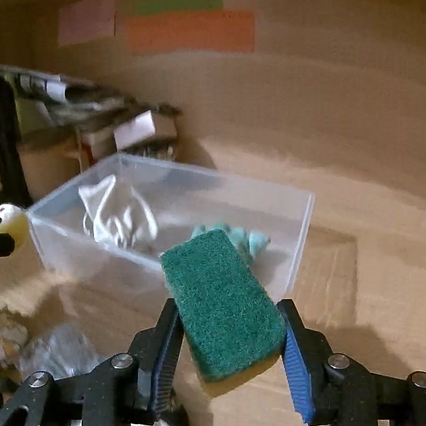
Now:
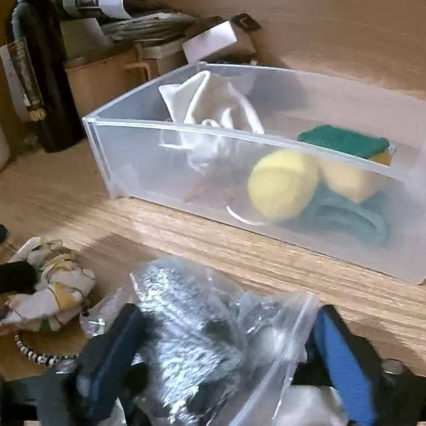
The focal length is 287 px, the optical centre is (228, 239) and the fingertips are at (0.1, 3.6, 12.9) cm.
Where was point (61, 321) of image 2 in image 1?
[8, 363]
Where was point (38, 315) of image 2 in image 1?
out of view
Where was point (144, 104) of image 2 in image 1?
[70, 198]
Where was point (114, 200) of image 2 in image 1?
[48, 271]
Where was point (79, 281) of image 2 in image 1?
[17, 336]
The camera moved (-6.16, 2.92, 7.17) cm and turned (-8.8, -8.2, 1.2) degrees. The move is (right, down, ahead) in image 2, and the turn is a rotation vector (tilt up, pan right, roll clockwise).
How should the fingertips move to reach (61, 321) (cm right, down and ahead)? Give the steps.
Match in image 1: (8, 363)
Lens distortion: too large to triangulate
Depth ≈ 13.2 cm
Right of the camera ≈ -9.1 cm
Down from the camera ≈ 4.4 cm
Offset = (right, down, depth) − fingertips = (-9.1, 4.4, 13.2) − (0.1, 3.6, 12.9) = (-9.2, 0.8, 0.3) cm
Between the fingers? no
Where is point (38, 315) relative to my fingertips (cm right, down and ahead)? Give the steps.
Match in image 1: out of view, so can't triangulate
Depth ≈ 12.3 cm
Right of the camera ≈ -10.0 cm
Down from the camera ≈ 4.0 cm
Offset = (right, down, depth) − fingertips = (-10.0, 4.0, 12.3) − (0.1, 3.6, 12.9) = (-10.1, 0.4, -0.6) cm
Between the fingers? no
